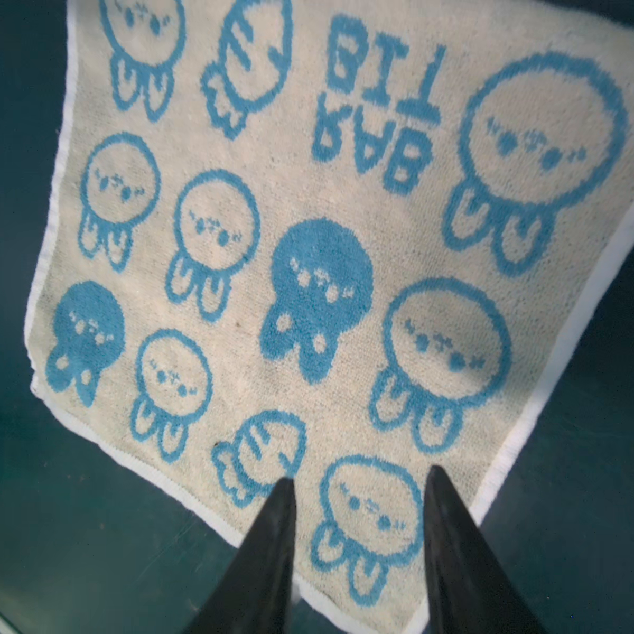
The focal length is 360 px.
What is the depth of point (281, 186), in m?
0.159
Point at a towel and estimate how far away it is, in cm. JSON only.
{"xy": [358, 192], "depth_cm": 14.8}
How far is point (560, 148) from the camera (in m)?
0.127
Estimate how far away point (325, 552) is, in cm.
17.5
